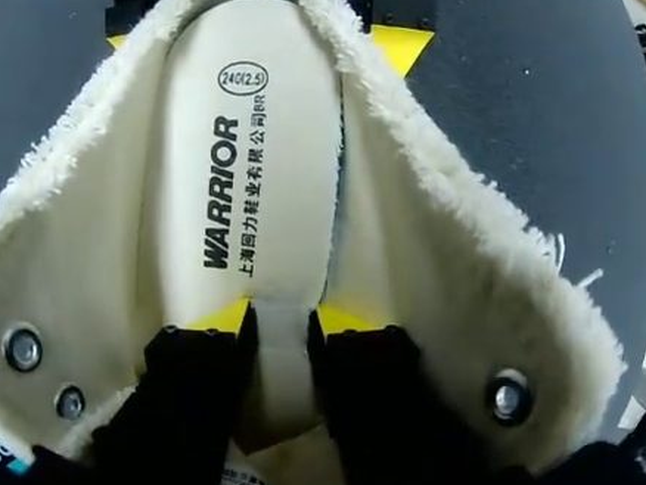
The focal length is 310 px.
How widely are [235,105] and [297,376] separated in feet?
0.305

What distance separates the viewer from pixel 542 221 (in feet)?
0.389

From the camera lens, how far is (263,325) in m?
0.102

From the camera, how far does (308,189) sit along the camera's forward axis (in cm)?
9.4

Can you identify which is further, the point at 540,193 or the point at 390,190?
the point at 540,193

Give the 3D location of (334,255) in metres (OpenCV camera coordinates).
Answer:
(0.004, 0.004, 0.101)

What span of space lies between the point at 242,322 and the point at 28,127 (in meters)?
0.173

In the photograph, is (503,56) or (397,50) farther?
(503,56)

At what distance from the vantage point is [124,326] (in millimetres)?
76

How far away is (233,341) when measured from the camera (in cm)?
7.8

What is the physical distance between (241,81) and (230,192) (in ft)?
0.117

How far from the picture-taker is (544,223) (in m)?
0.119

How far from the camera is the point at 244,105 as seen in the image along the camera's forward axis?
0.087 metres

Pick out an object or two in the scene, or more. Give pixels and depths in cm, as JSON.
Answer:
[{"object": "printed insole", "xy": [252, 139], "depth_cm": 9.0}, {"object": "shoe", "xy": [258, 43], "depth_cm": 8.2}]

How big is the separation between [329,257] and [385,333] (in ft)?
0.105

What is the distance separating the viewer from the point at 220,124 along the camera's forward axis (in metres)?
0.088

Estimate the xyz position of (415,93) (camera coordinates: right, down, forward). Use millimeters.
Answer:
(39, -58, 112)
